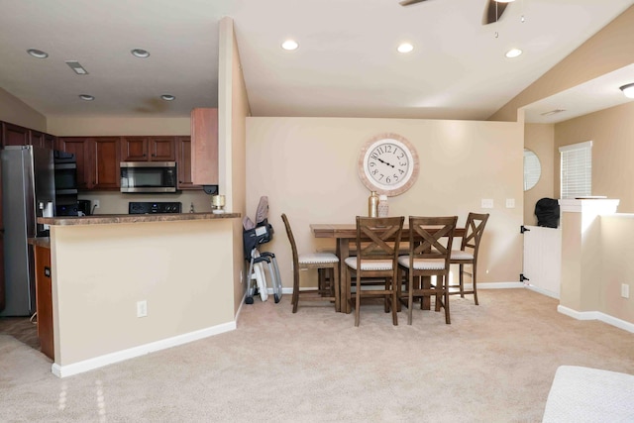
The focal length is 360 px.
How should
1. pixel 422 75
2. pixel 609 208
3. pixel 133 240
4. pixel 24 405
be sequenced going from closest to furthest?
pixel 24 405
pixel 133 240
pixel 609 208
pixel 422 75

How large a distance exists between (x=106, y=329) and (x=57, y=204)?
229cm

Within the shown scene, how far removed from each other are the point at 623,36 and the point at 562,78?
2.30 feet

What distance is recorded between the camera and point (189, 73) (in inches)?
155

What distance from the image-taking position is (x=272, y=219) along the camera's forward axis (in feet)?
14.3

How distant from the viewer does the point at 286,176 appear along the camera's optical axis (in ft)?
14.3

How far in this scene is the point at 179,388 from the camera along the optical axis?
2.06 m

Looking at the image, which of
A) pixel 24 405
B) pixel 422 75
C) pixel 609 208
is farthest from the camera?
pixel 422 75

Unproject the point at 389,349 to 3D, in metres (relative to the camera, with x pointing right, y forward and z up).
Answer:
(0.54, 2.63, -1.02)

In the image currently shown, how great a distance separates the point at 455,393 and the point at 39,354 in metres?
2.85

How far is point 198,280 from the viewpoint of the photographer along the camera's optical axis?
283 cm

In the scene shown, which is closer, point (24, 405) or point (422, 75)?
point (24, 405)

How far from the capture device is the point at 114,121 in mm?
5051

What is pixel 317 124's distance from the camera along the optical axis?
14.4ft

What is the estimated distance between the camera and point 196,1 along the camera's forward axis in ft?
9.21

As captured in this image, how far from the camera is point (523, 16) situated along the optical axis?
10.4ft

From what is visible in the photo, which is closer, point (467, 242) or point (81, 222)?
point (81, 222)

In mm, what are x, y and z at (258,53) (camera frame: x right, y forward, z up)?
(-597, 3602, 1594)

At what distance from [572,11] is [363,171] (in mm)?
2452

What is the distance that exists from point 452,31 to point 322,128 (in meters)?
1.73

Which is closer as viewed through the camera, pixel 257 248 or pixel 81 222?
pixel 81 222

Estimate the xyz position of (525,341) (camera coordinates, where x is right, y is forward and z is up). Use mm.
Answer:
(1627, 2775, -1012)

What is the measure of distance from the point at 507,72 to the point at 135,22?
383 centimetres
